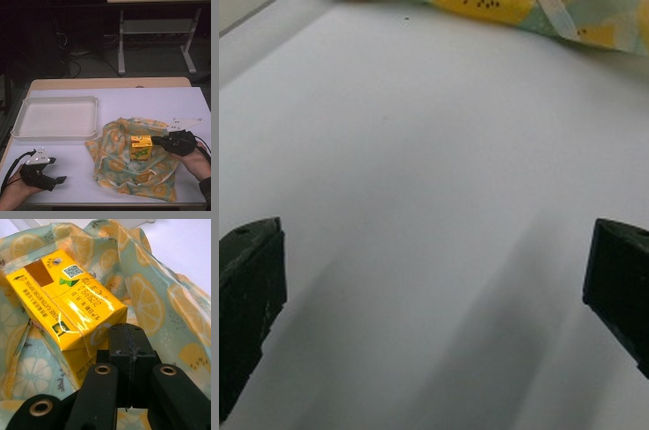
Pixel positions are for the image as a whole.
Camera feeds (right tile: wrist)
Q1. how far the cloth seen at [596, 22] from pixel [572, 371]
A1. They're about 12.6 centimetres apart.

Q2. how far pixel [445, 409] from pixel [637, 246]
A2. They're about 6.5 centimetres apart.

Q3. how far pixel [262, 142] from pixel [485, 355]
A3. They're about 10.1 centimetres apart.

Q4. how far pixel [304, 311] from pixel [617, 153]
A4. They're about 12.4 centimetres apart.

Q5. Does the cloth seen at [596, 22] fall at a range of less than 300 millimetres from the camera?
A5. yes

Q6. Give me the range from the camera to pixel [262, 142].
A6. About 13.1 centimetres from the camera.

